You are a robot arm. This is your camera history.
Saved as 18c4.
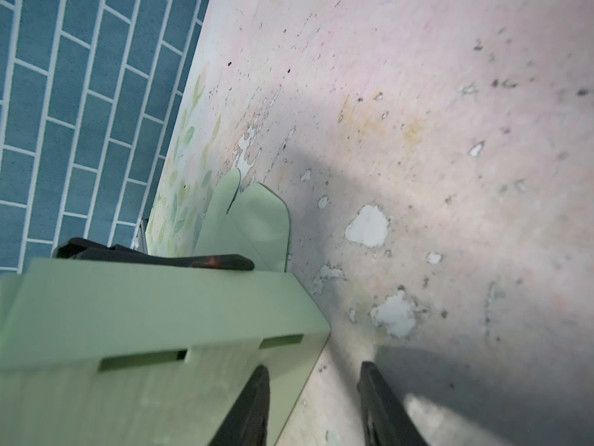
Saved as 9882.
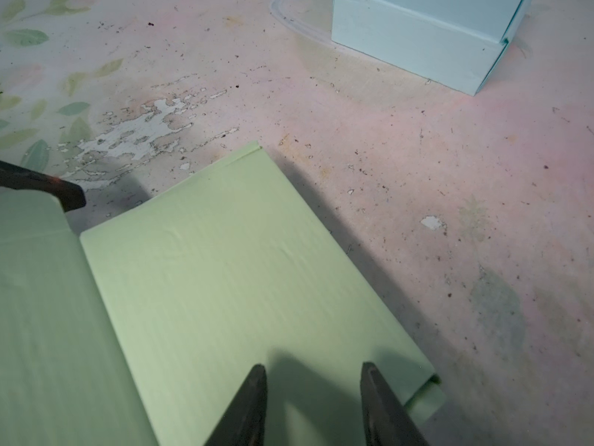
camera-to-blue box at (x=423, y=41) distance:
8.5 inches
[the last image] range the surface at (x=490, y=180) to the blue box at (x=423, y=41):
5.0 inches
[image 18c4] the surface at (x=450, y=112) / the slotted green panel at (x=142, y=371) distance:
5.0 inches
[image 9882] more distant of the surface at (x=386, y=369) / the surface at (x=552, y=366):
The surface at (x=552, y=366)
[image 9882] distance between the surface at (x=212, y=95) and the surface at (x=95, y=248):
6.7 inches
